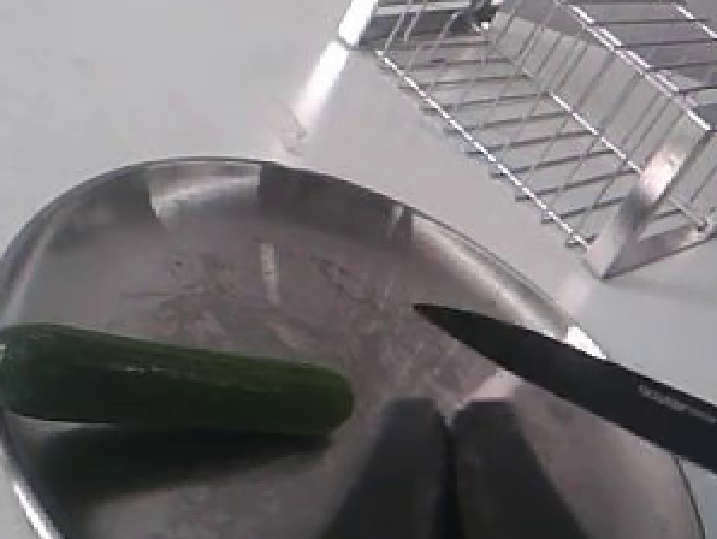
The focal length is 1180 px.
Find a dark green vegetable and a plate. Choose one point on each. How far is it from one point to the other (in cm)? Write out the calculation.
Dark green vegetable: pixel (39, 369), depth ~ 31.3 cm
Plate: pixel (205, 253), depth ~ 42.8 cm
Offset in the image plane ~ 3.1 cm
Depth offset = 42.8 - 31.3 = 11.5 cm
Straight-line distance = sqrt(offset in the image plane**2 + depth offset**2) = sqrt(3.1**2 + 11.5**2) = 11.9 cm
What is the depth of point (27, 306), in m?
0.356
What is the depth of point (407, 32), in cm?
71.3
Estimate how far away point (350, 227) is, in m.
0.476
